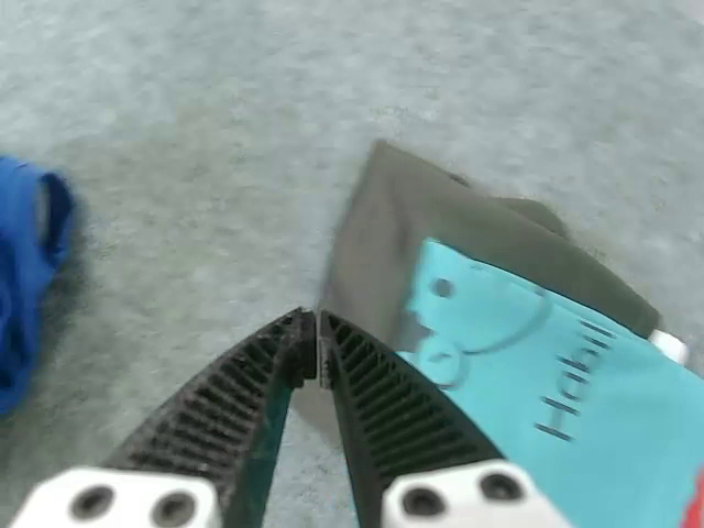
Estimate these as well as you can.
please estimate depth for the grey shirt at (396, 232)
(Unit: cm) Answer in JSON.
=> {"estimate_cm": 27.5}
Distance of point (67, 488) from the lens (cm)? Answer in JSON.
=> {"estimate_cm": 7.4}
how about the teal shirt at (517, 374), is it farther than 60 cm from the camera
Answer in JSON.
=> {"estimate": false}
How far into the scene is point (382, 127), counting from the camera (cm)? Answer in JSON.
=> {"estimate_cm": 29.3}
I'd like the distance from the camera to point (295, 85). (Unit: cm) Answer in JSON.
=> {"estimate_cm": 28.6}
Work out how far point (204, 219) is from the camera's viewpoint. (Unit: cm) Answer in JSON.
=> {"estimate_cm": 27.3}
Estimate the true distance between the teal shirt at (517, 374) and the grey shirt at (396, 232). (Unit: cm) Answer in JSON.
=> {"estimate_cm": 9.5}
